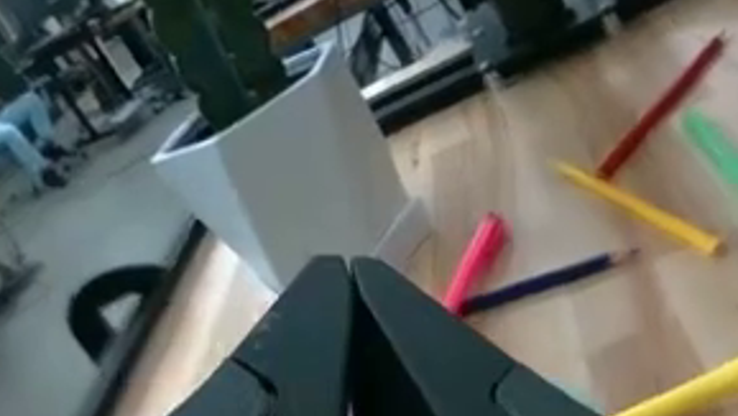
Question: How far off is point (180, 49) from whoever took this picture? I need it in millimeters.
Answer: Estimated at 516 mm.

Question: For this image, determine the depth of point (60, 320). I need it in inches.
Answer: 149.1 in from the camera.

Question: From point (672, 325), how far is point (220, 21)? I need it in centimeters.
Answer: The distance is about 31.2 cm.

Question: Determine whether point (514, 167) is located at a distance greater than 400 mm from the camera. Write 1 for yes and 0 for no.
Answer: 1

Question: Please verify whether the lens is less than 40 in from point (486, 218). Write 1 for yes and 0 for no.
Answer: 1

